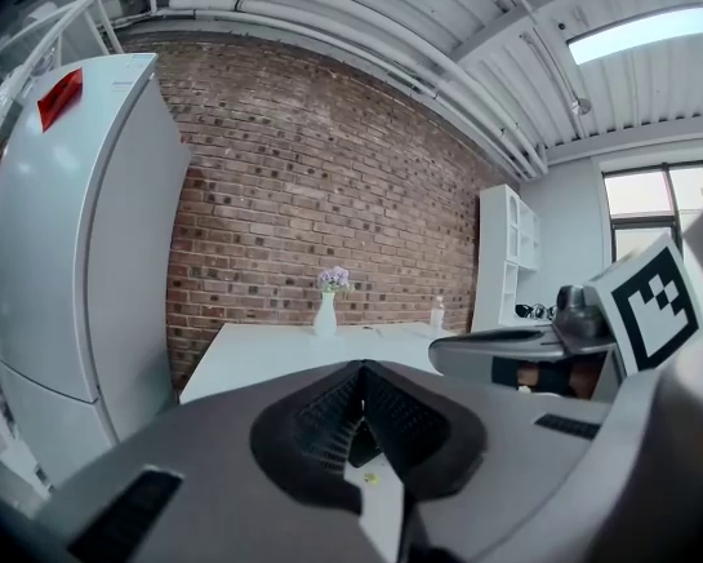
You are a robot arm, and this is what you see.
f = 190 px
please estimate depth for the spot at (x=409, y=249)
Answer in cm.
122.3 centimetres
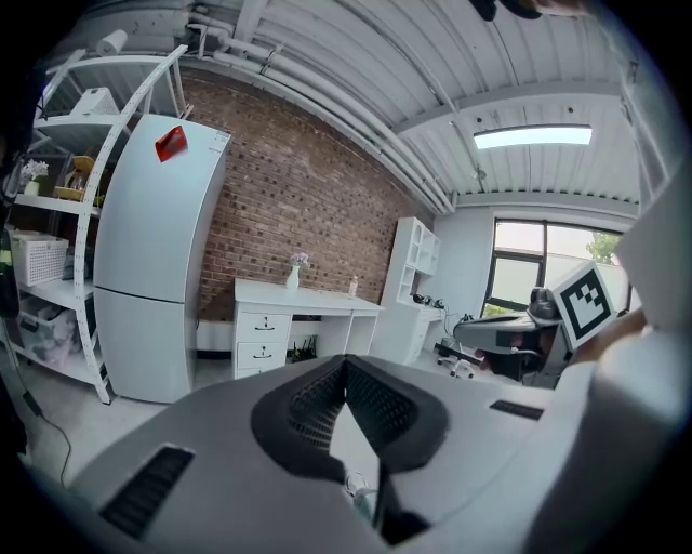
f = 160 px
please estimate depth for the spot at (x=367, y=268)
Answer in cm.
202.8 centimetres
